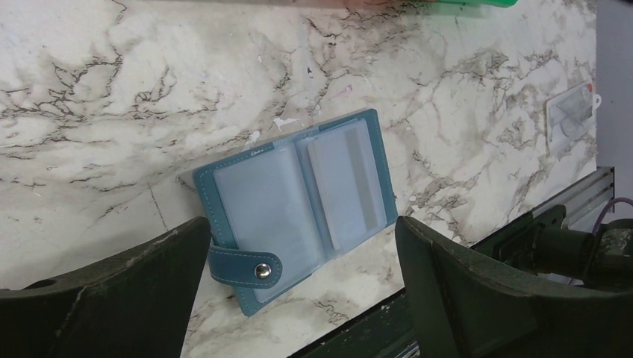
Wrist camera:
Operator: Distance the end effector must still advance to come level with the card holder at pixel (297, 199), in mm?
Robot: 57 mm.
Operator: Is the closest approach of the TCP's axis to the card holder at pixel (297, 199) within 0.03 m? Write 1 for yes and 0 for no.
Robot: 0
